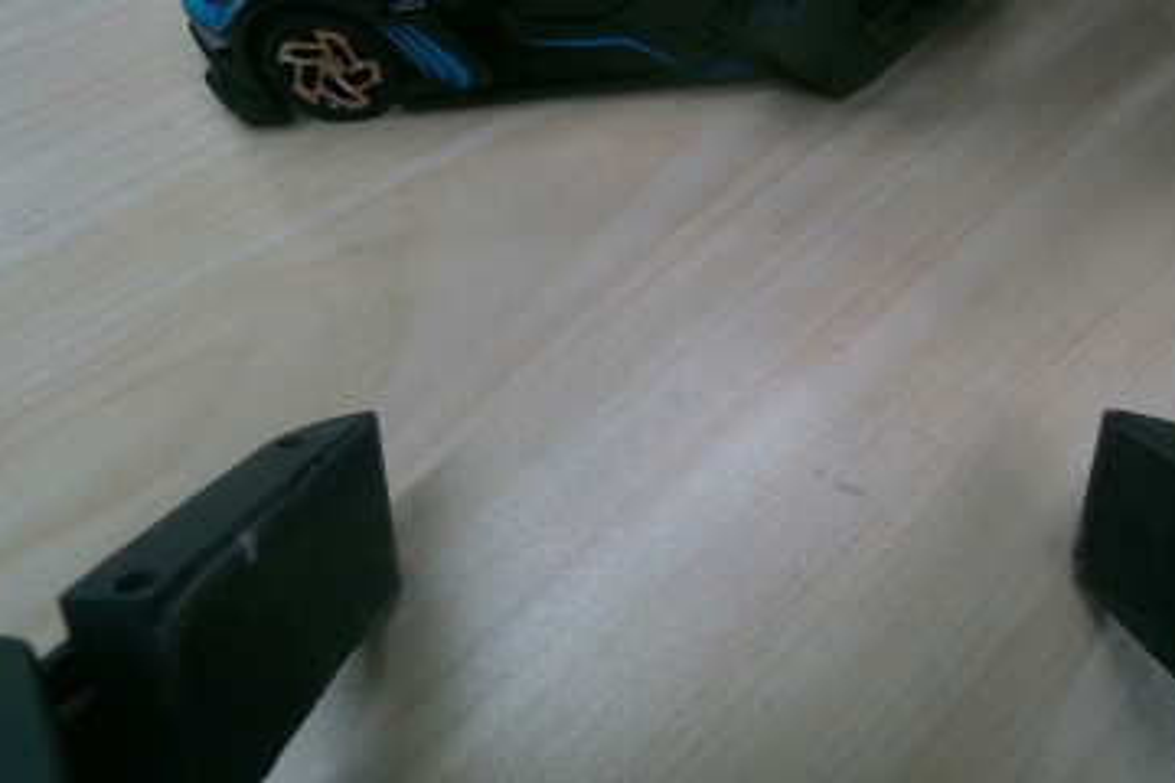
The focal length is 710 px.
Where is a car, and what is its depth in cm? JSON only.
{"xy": [465, 50], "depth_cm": 12.7}
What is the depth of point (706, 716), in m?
0.089
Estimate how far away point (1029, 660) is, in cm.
9.2
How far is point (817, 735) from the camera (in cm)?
8.8
